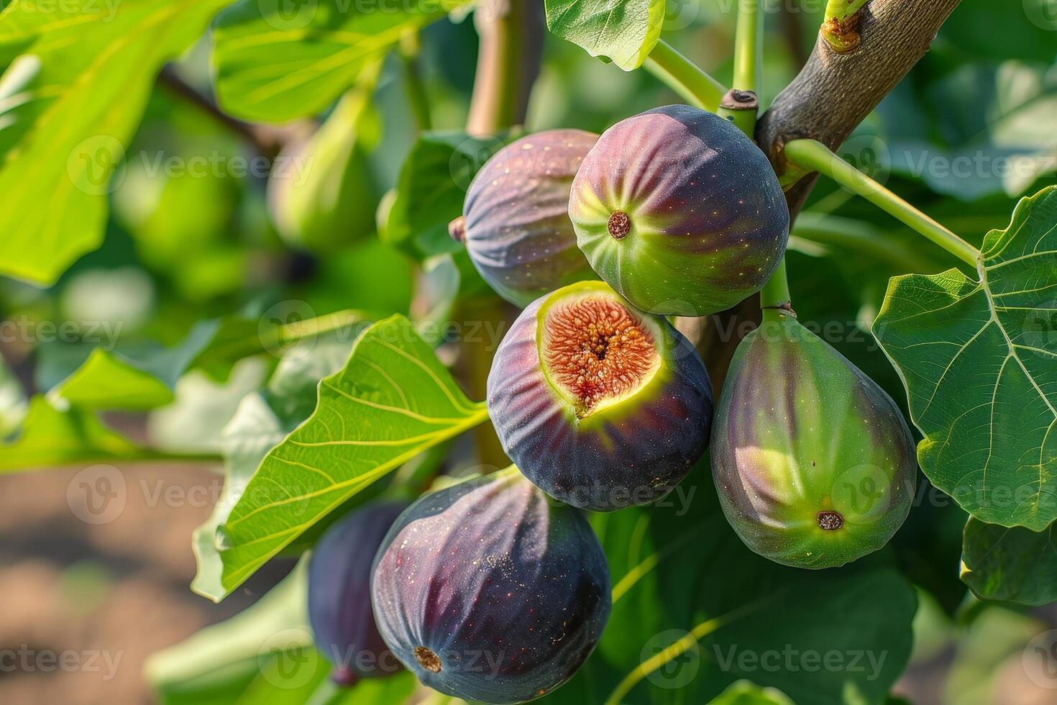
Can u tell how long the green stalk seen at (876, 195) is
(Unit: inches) Approximately 2.0 inches.
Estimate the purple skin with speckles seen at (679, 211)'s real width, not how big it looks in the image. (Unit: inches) Approximately 1.9 inches.
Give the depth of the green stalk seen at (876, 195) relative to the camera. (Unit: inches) Approximately 13.1 inches.
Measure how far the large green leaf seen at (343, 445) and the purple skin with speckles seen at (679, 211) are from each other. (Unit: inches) Approximately 4.7 inches.
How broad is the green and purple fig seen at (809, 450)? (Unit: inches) Approximately 1.7 inches.
